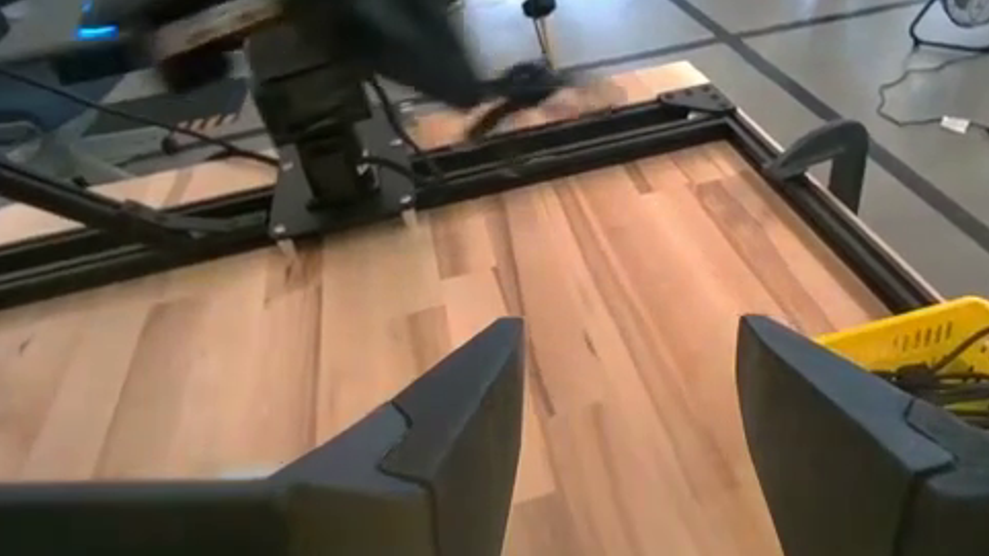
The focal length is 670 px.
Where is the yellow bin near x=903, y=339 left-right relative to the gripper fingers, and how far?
The side-to-side move that centers the gripper on the yellow bin is 17.6 centimetres to the right.
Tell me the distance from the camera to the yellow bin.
Looking through the camera, the yellow bin is about 37.4 centimetres away.
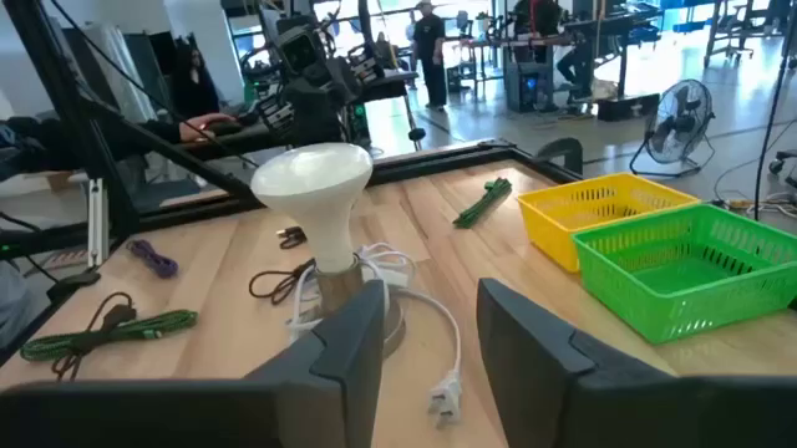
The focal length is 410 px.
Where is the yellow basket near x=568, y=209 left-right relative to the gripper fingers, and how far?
The side-to-side move that centers the gripper on the yellow basket near x=568, y=209 is 20.1 centimetres to the right.
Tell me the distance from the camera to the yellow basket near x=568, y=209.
Looking through the camera, the yellow basket near x=568, y=209 is about 49.4 centimetres away.
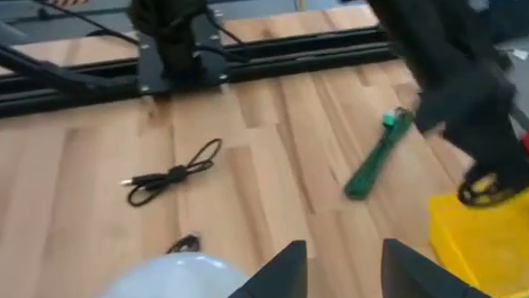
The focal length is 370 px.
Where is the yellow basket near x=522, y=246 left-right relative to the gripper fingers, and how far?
The side-to-side move that centers the gripper on the yellow basket is 21.1 centimetres to the right.
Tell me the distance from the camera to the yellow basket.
Looking through the camera, the yellow basket is about 38.9 centimetres away.
